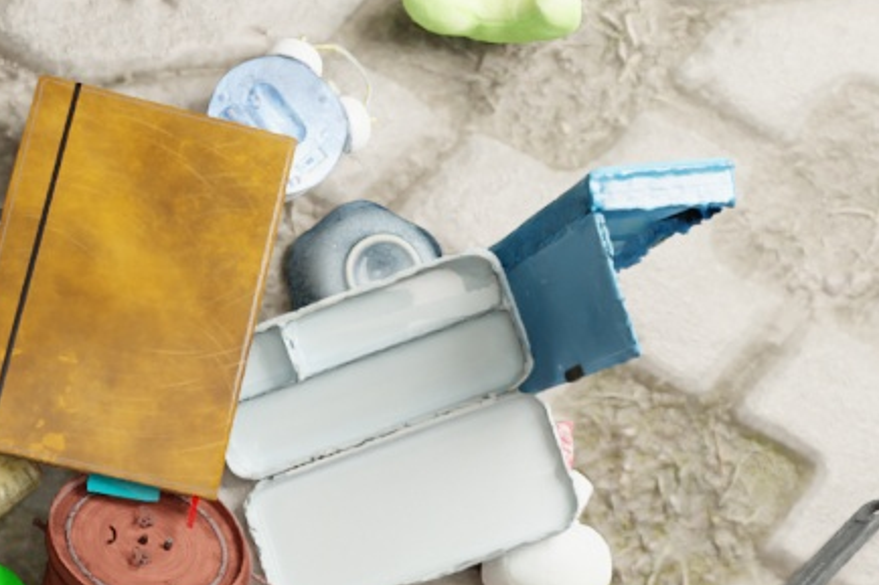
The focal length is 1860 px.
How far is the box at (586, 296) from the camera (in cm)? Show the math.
Edge pixels: (729, 160), (522, 389)
Real size ≈ 18.7 cm
Size in pixels = sqrt((729 - 522)^2 + (389 - 160)^2) = 309 px
Distance = focal length * real size / size in pixels = 1860 * 18.7 / 309 = 112.6 cm
